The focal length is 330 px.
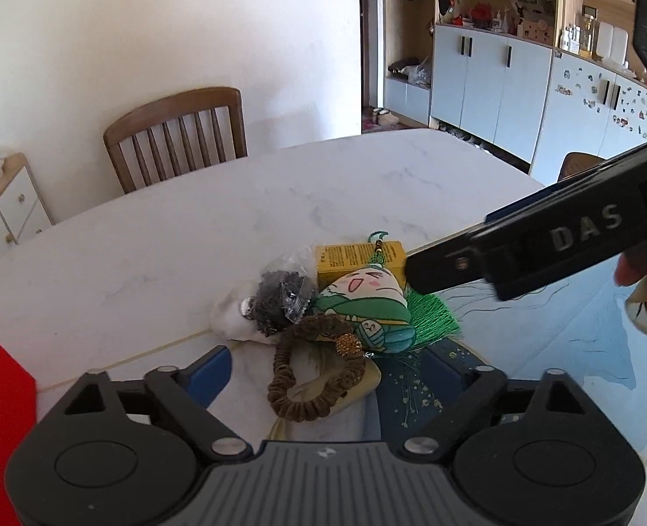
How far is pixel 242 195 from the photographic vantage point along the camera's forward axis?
0.397 meters

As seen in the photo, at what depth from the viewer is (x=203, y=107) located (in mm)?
905

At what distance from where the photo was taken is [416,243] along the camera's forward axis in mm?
313

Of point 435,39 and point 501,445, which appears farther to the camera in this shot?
point 435,39

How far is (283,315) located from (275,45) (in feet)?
3.626

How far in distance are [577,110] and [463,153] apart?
1.627 meters

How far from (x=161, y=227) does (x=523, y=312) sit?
0.393 meters

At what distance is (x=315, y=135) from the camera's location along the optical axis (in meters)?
1.270

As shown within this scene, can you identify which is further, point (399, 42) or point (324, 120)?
point (399, 42)

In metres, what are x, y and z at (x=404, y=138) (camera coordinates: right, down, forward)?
(0.138, -0.214, 0.522)

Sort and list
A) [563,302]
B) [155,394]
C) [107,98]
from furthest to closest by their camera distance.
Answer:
[107,98]
[563,302]
[155,394]

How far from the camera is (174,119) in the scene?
91.6cm

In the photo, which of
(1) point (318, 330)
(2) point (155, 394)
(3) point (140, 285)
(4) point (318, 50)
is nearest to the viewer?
(2) point (155, 394)

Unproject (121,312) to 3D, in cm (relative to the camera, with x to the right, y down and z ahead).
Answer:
(-18.9, 4.5, 26.1)

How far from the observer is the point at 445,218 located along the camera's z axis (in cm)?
34.5

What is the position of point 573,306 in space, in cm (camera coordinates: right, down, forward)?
(23.6, 3.9, 24.1)

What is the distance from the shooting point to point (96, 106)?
78.0 cm

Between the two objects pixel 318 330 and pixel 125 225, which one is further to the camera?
pixel 125 225

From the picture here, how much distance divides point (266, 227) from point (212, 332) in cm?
13.7

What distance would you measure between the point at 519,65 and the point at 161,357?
228.4 cm

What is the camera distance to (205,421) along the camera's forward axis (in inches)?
2.73

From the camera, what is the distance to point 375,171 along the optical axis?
0.428 meters

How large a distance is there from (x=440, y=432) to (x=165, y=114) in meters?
1.086
